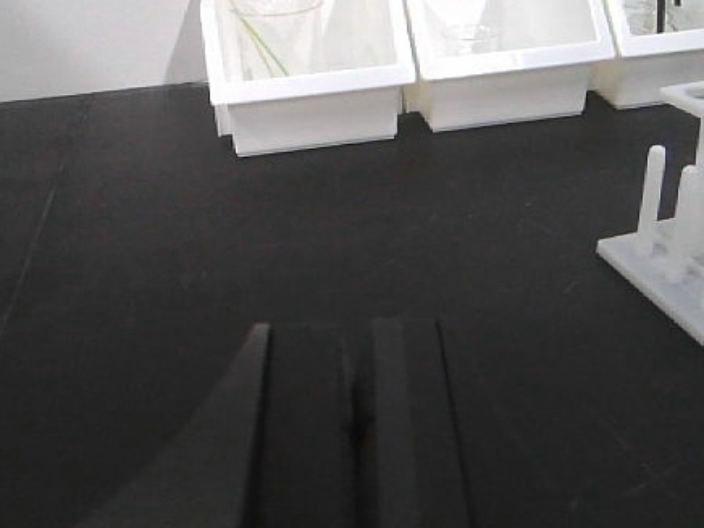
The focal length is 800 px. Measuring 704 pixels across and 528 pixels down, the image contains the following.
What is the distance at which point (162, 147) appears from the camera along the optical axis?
2.167ft

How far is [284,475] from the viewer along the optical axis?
0.287 ft

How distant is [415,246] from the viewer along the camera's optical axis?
1.647 feet

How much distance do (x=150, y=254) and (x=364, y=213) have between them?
0.143 m

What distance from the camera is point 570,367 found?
397 millimetres

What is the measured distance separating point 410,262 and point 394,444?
399 mm

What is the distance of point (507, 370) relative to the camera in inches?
15.66

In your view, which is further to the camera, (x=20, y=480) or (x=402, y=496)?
(x=20, y=480)

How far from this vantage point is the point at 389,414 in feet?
0.312

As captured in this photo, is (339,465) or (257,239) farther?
(257,239)

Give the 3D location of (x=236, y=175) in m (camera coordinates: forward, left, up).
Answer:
(0.608, 0.089, 0.068)

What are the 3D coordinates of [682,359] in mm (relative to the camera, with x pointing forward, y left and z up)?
(395, -160, -46)

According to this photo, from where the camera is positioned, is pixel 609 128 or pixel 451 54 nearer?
pixel 609 128

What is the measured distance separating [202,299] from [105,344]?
0.060m

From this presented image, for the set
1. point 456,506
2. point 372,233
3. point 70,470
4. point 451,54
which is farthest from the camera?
point 451,54

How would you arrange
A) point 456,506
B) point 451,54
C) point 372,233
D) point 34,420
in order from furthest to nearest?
point 451,54, point 372,233, point 34,420, point 456,506

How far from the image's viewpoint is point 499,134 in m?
0.641

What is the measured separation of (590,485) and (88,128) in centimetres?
54.2

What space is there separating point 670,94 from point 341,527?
408mm

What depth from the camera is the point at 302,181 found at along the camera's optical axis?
0.589m

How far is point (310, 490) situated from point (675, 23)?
2.490 ft

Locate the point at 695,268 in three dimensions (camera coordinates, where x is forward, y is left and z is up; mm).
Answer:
(431, -183, -2)

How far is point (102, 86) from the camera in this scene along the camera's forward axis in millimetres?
799
